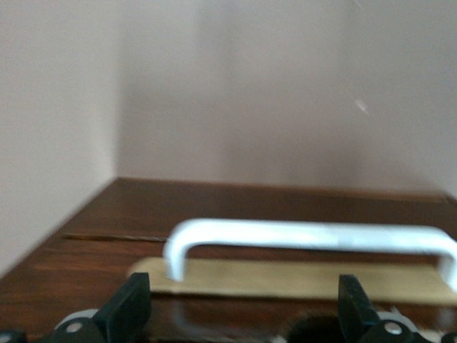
fingertip-to-handle displacement	0.097 m right, then 0.023 m up, then 0.010 m forward
